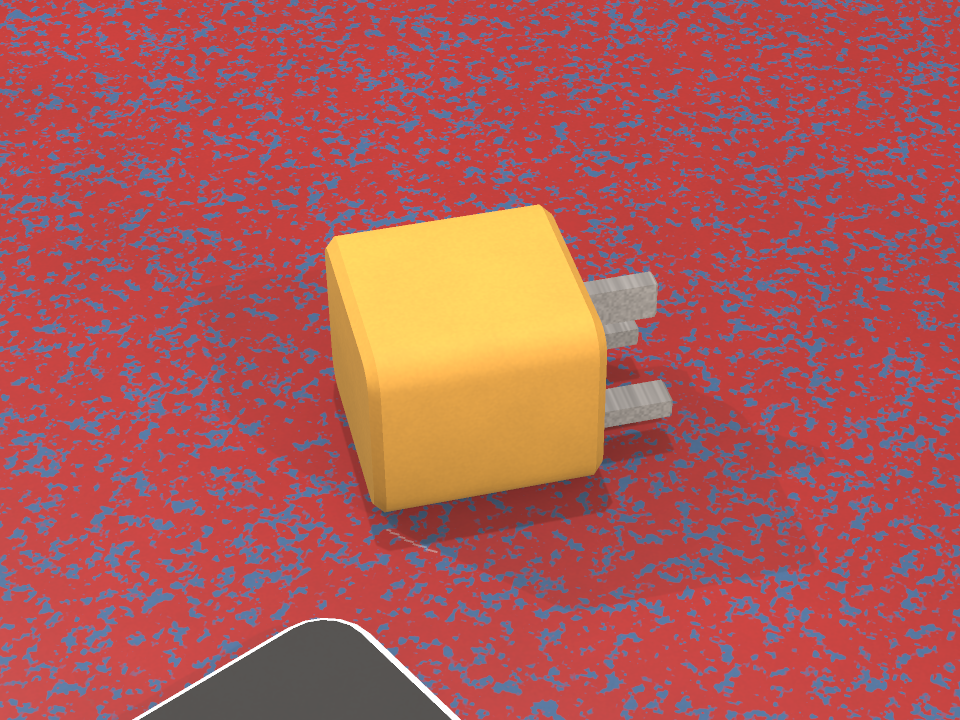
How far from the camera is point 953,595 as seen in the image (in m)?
0.378

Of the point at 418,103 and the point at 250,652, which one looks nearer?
the point at 250,652

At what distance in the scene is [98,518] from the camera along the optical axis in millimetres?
395

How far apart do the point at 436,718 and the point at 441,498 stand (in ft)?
0.182

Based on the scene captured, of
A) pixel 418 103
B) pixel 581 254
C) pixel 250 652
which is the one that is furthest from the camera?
pixel 418 103

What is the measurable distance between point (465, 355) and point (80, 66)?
18.3 centimetres

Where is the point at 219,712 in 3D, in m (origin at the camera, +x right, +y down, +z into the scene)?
(-0.043, 0.058, 0.349)

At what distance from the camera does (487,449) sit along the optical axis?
15.20 inches

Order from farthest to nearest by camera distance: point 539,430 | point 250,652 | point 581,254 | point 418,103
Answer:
point 418,103
point 581,254
point 539,430
point 250,652

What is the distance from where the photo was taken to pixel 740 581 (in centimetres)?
38.1

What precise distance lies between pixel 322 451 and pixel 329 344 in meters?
0.032

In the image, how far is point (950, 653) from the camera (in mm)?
368

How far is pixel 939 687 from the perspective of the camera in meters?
0.362

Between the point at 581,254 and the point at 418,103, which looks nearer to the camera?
the point at 581,254

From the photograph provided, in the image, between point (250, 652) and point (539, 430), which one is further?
point (539, 430)

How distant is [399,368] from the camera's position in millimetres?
371

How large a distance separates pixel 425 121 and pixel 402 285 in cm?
11.5

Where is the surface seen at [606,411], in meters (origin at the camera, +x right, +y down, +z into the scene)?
(0.024, 0.010, 0.399)

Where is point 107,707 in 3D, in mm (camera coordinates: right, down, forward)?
(-64, 59, 360)

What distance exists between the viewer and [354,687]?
1.157 feet

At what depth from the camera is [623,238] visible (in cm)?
45.9

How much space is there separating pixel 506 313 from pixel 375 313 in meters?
0.024

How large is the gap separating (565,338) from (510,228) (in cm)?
3.2
